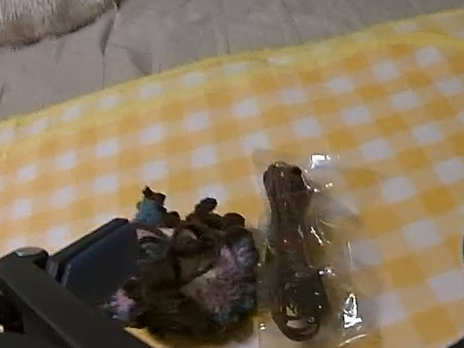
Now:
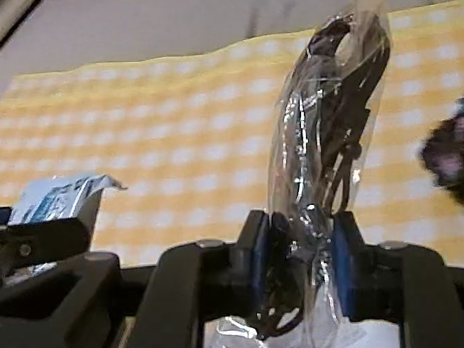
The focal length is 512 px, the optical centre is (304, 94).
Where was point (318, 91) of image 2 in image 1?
moved
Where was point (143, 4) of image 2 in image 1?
out of view
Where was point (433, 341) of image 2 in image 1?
on the gripper
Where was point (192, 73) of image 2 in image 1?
out of view
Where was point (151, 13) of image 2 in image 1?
out of view
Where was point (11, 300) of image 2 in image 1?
on the gripper
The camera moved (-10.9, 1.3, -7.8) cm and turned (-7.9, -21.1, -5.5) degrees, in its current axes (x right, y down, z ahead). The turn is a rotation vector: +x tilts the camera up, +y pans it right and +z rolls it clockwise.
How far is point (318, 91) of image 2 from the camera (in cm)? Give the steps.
Match in image 1: it moved, so can't triangulate
Estimated depth ≈ 13.6 cm
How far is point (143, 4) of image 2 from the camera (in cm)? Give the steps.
Match in image 1: out of view, so can't triangulate
Estimated depth ≈ 80.1 cm
